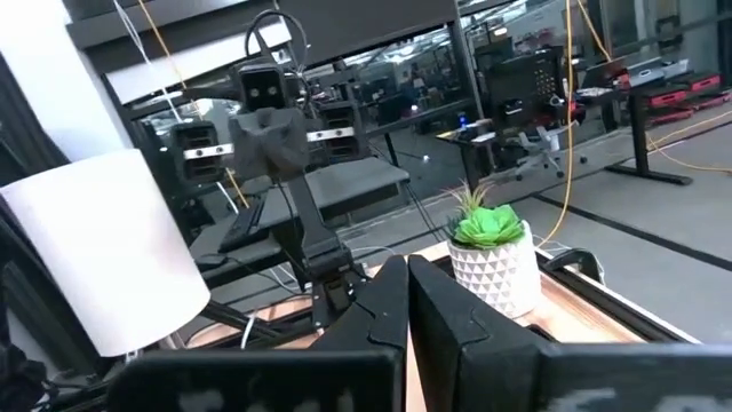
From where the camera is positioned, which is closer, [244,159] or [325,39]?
[244,159]

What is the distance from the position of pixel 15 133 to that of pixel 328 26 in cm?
312.4

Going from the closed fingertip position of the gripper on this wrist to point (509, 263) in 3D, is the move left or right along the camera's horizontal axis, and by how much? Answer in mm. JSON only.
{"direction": "right", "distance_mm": 194}

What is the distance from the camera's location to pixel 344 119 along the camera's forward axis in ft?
1.332

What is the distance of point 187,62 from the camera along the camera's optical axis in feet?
10.408

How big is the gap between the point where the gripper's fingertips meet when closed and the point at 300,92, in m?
0.347

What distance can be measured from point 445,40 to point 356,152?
3.461 meters

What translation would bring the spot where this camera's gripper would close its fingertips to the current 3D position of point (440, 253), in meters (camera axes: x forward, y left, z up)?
(0.753, -0.146, -0.090)

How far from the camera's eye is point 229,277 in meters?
1.069

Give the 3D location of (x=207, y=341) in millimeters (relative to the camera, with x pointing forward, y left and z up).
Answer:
(785, 354, -288)

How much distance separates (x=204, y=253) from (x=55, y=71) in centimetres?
274.9

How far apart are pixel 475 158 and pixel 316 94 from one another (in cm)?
256.4

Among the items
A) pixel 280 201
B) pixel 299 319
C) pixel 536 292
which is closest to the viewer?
pixel 536 292

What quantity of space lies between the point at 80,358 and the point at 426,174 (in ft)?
10.238

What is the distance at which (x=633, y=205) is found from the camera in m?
2.731

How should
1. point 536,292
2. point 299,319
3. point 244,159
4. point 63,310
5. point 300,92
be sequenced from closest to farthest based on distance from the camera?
1. point 244,159
2. point 300,92
3. point 536,292
4. point 299,319
5. point 63,310

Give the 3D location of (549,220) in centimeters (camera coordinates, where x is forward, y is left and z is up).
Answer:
(291.7, -139.0, -10.7)

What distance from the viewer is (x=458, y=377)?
0.061 metres

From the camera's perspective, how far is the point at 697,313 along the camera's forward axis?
1.620 meters

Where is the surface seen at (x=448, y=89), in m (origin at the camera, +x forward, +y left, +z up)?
(3.584, -0.730, 1.132)

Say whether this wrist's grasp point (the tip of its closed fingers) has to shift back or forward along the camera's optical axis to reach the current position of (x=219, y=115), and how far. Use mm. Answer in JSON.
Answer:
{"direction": "forward", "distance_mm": 260}

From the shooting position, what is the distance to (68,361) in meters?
2.412

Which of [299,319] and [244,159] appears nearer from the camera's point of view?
[244,159]

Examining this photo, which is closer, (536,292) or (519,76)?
(536,292)

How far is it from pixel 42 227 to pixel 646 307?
7.136 ft

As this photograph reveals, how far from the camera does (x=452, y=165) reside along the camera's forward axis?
3782mm

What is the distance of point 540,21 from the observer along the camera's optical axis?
3541mm
